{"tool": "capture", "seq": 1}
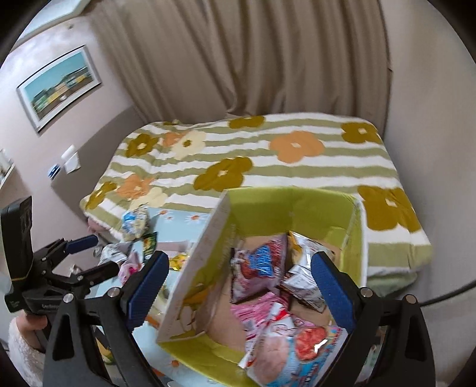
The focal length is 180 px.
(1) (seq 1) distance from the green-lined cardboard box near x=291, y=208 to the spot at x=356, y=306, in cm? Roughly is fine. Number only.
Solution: 30
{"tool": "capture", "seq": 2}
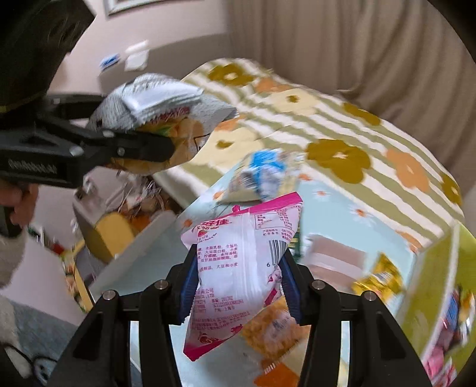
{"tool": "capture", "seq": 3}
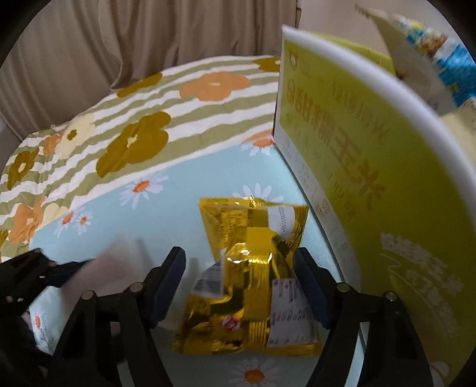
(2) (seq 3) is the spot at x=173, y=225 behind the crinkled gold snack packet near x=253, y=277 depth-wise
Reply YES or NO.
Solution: YES
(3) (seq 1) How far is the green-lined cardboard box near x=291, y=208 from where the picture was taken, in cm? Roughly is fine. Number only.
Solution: 35
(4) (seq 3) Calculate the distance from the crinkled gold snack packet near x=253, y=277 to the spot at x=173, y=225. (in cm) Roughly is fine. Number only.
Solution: 9
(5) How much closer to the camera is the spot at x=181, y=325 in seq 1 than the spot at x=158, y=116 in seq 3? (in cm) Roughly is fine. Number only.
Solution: 33
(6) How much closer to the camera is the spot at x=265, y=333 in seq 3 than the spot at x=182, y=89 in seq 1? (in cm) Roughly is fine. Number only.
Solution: 127
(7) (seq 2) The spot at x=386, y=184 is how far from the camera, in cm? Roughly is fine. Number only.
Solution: 55
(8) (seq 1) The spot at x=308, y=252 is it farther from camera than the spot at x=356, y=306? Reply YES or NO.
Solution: YES
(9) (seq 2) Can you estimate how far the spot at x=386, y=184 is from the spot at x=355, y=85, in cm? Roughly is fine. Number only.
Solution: 79
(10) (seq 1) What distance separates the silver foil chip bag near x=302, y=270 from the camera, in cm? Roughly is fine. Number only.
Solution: 25
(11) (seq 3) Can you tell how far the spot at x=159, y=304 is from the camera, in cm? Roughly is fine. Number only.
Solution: 6
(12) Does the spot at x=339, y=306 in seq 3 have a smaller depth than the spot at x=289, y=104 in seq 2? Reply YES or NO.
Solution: YES
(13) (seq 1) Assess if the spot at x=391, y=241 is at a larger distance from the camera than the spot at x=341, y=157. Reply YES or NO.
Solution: NO
